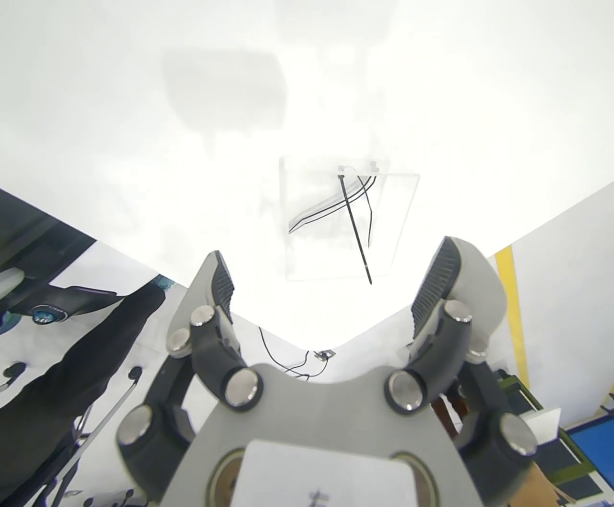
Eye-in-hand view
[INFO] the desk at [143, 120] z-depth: 137 mm
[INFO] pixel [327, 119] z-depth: 157 mm
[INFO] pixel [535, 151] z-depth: 203 mm
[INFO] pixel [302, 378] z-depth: 1633 mm
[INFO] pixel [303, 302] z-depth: 254 mm
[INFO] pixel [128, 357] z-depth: 1206 mm
